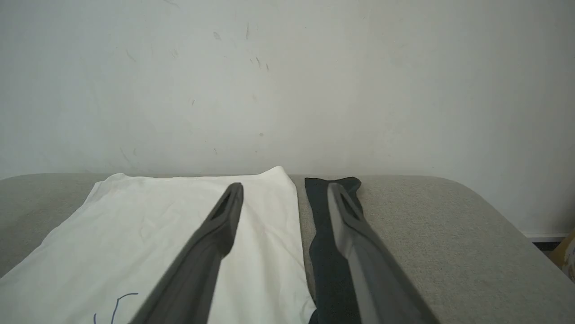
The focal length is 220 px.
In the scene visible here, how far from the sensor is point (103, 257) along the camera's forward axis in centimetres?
26.5

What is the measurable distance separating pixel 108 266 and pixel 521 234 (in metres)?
0.559

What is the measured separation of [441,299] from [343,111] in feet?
1.219

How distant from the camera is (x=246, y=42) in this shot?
0.434m

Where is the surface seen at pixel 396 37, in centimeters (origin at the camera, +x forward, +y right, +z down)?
(40.9, 20.9, -23.2)

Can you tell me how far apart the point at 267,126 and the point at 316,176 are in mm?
177

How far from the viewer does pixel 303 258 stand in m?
0.268

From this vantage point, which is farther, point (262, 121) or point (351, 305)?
point (262, 121)

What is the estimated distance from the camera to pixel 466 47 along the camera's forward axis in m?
0.405

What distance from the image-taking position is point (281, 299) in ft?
0.729

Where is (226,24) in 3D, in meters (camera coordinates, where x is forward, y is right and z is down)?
(0.420, -0.113, -0.262)

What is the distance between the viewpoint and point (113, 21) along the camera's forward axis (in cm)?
43.0

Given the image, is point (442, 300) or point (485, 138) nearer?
point (442, 300)

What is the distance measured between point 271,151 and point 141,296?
390mm

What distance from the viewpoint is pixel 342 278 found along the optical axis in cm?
23.5

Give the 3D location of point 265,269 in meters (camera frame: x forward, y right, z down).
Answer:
(0.250, -0.023, 0.122)

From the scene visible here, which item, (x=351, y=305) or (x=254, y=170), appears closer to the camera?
(x=351, y=305)

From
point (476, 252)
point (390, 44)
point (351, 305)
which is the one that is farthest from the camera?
point (390, 44)

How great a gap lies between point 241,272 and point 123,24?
20.40 inches

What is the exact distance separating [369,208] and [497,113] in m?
0.391

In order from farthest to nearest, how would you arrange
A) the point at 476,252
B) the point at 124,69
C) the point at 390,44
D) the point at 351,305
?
the point at 124,69, the point at 390,44, the point at 476,252, the point at 351,305

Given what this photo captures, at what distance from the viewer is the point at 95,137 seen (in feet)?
1.897

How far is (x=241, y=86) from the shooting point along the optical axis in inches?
18.89
